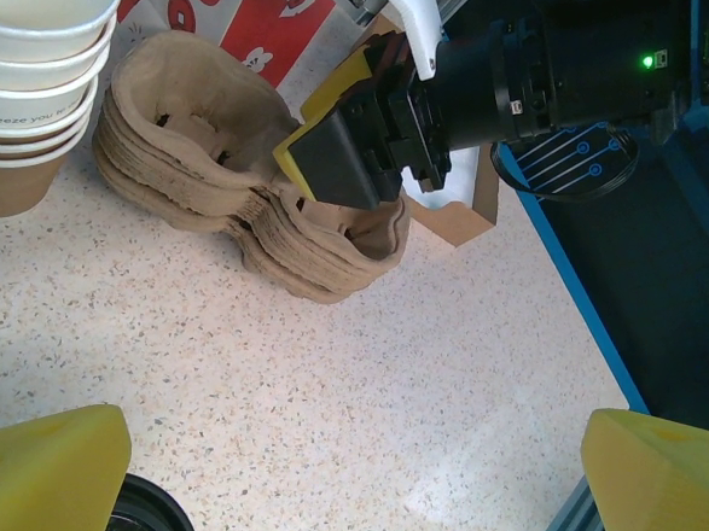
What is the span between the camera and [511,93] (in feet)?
0.720

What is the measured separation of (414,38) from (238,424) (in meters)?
0.266

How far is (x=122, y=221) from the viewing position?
33.2cm

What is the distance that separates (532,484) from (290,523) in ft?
0.907

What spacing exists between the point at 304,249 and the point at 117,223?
140mm

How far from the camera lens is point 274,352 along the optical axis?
0.364 meters

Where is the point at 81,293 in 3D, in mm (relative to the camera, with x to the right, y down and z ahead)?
(-176, 18, 298)

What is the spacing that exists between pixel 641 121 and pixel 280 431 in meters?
0.293

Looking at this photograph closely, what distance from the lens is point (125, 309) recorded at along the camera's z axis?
31.1cm

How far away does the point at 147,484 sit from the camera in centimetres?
18.5

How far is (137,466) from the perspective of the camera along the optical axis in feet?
0.920

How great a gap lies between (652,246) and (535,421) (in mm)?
320

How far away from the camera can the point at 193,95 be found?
0.318 metres

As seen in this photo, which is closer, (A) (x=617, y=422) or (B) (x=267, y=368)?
(A) (x=617, y=422)

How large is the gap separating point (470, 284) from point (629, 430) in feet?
1.553

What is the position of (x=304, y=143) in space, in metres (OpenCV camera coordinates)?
(-0.025, -0.063, 0.239)

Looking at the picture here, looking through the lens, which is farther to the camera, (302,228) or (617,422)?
(302,228)

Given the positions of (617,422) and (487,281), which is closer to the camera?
(617,422)

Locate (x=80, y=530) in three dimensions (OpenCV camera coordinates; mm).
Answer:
(-47, 45, 79)

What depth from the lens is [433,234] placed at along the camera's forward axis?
1.770 ft

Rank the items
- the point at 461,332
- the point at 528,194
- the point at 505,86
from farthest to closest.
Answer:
the point at 528,194 > the point at 461,332 > the point at 505,86

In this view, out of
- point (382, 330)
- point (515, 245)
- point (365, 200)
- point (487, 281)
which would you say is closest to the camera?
point (365, 200)

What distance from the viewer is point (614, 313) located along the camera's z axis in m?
0.706
